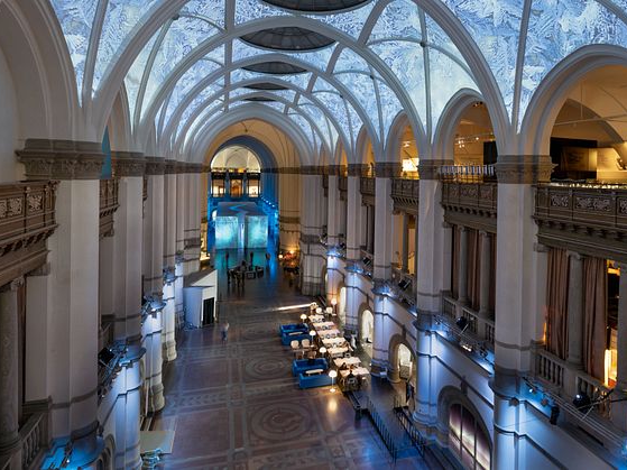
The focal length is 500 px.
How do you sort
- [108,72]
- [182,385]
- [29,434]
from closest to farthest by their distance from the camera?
[29,434] → [108,72] → [182,385]

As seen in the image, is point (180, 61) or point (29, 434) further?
point (180, 61)

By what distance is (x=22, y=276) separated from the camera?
7367 millimetres

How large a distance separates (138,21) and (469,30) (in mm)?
6579

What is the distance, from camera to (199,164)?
29.4 metres

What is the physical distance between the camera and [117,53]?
906cm

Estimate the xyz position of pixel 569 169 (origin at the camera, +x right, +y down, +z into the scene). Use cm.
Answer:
(725, -185, 1381)

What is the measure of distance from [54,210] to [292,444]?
917 centimetres

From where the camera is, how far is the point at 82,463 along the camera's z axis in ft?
27.3

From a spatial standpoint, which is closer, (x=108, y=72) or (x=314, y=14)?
(x=108, y=72)

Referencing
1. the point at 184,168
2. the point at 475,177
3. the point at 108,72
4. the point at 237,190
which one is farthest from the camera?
the point at 237,190

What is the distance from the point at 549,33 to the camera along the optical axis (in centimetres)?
911

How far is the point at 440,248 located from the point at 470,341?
3273 millimetres

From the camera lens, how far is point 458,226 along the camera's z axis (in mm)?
14034

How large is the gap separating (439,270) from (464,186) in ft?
9.39

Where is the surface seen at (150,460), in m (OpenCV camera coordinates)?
(-4.07, 5.67, 12.83)

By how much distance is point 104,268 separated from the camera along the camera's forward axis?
11.5 m

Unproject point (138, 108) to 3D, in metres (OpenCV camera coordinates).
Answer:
(-4.23, -3.08, 12.41)

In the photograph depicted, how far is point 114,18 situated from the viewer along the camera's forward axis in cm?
877

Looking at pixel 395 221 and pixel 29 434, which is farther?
pixel 395 221

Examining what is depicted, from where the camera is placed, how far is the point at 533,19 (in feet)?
30.5

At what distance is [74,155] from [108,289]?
15.0 feet

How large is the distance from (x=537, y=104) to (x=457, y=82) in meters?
3.38
